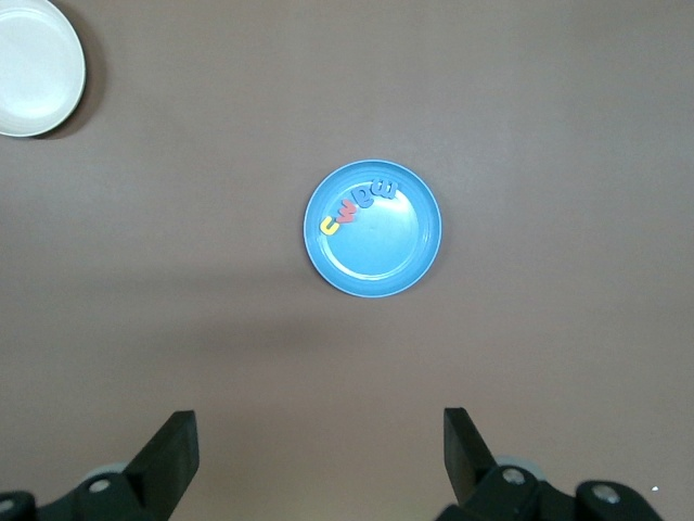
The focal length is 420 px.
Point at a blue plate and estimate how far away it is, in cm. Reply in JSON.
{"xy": [372, 221], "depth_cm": 61.9}
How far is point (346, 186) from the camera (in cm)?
61.3
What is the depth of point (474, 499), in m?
0.096
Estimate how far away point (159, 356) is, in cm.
65.2
